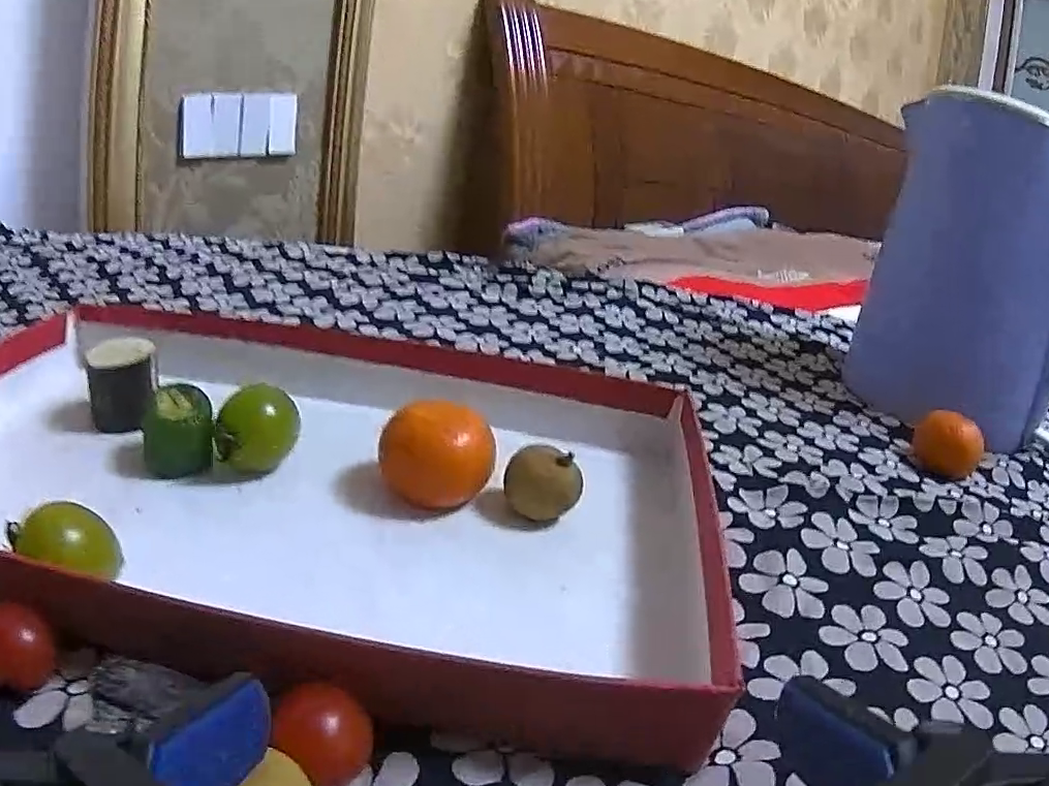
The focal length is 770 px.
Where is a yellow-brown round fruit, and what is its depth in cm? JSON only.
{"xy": [543, 475], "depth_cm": 27.7}
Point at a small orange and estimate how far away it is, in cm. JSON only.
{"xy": [433, 442], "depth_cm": 27.2}
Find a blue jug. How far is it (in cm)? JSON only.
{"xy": [961, 325], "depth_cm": 42.8}
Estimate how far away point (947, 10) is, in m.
2.03
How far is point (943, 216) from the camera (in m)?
0.42
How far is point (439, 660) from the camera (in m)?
0.18
